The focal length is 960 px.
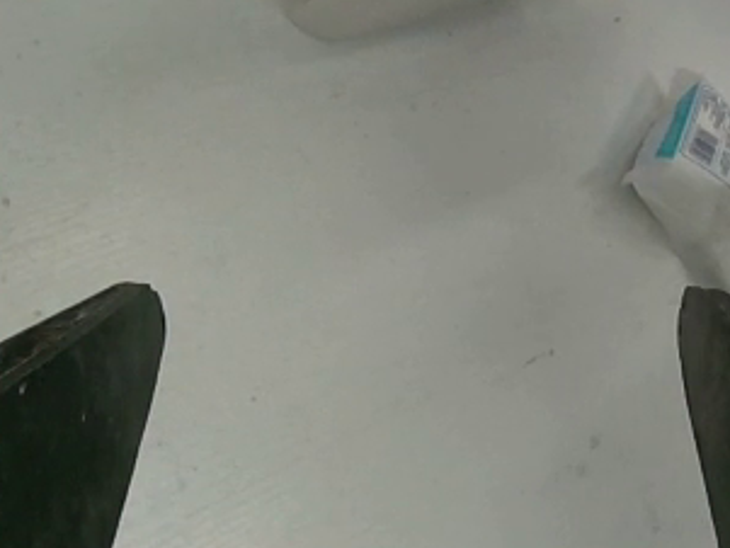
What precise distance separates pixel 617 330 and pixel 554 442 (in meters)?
0.072

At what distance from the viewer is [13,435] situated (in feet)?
0.354

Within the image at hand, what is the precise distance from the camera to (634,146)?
0.506 m

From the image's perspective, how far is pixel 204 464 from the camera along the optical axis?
0.346 meters

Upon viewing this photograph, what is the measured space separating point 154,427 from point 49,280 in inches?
2.42

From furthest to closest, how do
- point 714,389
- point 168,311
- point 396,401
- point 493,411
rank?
1. point 493,411
2. point 396,401
3. point 168,311
4. point 714,389

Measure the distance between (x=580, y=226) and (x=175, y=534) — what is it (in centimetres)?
24.6

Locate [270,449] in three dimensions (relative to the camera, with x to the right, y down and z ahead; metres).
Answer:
(-0.034, 0.064, 0.361)

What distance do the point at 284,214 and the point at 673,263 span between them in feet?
0.768

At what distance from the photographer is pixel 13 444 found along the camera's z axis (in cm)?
10.8

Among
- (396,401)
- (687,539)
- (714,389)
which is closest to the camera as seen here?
(714,389)

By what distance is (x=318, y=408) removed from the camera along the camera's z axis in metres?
0.375

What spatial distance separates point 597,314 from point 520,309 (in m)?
0.051

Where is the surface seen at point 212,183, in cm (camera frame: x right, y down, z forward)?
(-5.7, -3.5, 36.7)

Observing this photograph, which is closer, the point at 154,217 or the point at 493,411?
the point at 154,217

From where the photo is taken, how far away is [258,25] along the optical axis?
39.0 centimetres

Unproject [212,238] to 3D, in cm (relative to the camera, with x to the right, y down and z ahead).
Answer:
(-5.6, -1.4, 36.3)

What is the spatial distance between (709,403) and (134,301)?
0.084 metres

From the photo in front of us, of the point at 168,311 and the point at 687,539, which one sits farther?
the point at 687,539

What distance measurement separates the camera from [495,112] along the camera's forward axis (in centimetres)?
45.3

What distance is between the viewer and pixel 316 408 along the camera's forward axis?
37.4 centimetres

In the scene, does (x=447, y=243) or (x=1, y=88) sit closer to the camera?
(x=1, y=88)

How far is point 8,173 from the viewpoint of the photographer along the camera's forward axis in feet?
1.073
